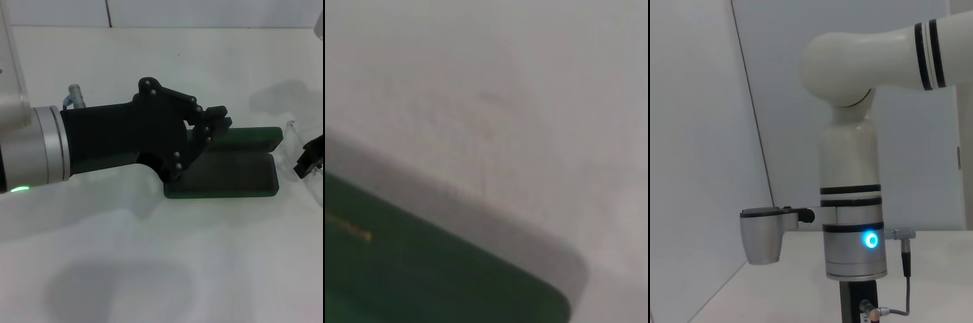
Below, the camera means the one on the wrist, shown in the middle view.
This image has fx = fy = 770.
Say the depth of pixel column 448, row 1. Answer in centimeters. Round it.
23 centimeters

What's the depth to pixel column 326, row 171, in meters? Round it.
0.23 meters

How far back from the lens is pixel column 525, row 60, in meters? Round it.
0.22 meters

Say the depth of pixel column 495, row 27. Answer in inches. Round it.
9 inches

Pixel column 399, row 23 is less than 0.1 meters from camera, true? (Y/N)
N

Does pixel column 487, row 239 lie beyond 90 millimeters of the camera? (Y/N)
Y

